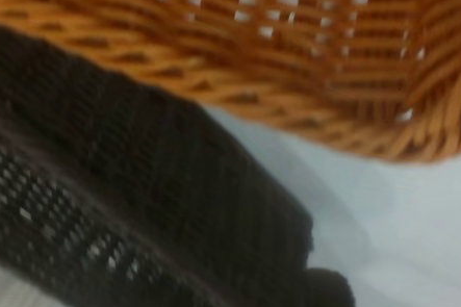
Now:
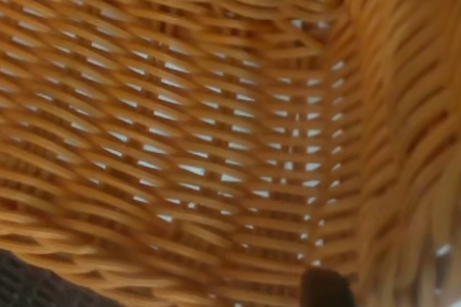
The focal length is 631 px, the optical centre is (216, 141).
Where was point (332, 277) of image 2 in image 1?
on the gripper
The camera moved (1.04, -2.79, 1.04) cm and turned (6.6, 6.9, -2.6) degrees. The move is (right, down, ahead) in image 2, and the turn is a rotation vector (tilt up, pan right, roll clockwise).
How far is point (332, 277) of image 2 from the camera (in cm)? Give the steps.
Same point in image 1: it moves with the camera, so can't triangulate
Depth by eye ≈ 11.9 cm
